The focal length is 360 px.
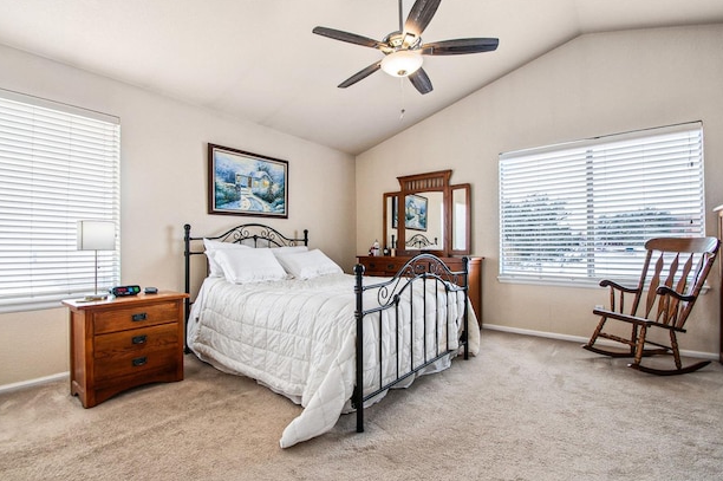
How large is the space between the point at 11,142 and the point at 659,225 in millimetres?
5498

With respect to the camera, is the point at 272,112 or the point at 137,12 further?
the point at 272,112

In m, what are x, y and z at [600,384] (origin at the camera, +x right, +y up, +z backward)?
(1.75, -1.06, -2.58)

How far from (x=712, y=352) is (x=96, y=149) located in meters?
5.65

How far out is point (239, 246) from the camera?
3577mm

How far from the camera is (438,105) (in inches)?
182

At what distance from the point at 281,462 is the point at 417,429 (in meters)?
0.74

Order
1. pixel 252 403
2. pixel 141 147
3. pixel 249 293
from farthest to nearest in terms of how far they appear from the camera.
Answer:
1. pixel 141 147
2. pixel 249 293
3. pixel 252 403

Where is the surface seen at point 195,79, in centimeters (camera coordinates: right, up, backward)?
(-150, 145, -328)

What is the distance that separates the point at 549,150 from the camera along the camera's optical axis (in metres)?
3.97

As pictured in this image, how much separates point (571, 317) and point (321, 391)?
314cm

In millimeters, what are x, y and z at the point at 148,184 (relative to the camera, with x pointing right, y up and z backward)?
(-1961, 510, -3335)

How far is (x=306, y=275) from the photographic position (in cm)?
355

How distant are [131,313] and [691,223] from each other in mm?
4751

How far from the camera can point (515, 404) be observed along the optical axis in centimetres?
227

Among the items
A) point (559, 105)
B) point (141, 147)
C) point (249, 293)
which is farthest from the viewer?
point (559, 105)

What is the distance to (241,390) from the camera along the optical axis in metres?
2.53

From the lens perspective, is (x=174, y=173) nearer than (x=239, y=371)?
No

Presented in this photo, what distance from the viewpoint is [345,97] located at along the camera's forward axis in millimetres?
4035

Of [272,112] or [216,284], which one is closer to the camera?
[216,284]

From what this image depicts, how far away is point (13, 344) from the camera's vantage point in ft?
8.57

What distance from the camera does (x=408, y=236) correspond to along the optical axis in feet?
16.4

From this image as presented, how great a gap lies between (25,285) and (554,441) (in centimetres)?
366
